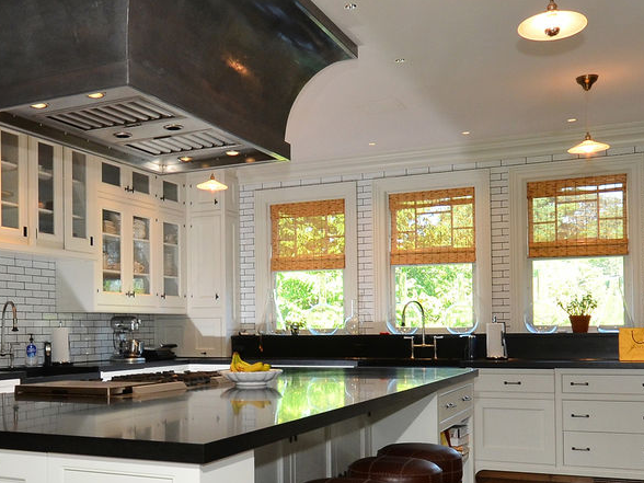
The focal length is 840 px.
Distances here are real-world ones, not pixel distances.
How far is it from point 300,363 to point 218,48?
456cm

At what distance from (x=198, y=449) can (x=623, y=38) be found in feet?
13.5

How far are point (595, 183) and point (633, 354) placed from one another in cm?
147

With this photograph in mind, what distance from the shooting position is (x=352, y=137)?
23.3 ft

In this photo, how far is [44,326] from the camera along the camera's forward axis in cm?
629

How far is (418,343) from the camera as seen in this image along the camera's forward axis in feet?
24.0

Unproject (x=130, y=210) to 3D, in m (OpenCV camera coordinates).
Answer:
(-1.61, -0.24, 6.91)

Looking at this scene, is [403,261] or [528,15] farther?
[403,261]

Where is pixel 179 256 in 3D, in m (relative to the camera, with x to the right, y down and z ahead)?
(-1.36, 0.16, 7.79)

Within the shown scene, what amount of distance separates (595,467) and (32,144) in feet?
15.4

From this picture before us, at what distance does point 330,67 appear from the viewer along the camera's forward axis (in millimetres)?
5123

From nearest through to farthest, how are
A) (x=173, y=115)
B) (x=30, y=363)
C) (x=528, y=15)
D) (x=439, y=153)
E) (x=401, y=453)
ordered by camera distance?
(x=173, y=115), (x=401, y=453), (x=528, y=15), (x=30, y=363), (x=439, y=153)

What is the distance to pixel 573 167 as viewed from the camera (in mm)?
7303

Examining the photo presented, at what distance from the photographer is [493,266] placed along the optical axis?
24.5 feet

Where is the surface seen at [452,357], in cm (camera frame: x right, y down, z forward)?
(105, 99, 715)

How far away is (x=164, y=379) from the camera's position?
3.65 m

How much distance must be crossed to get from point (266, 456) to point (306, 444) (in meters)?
0.39

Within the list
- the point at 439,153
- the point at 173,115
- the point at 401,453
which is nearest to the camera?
the point at 173,115

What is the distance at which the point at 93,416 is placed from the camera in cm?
243

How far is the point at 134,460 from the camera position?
1.94 m

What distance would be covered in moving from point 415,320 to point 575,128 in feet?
6.72

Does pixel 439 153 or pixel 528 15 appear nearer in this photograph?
pixel 528 15

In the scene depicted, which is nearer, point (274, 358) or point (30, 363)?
point (30, 363)
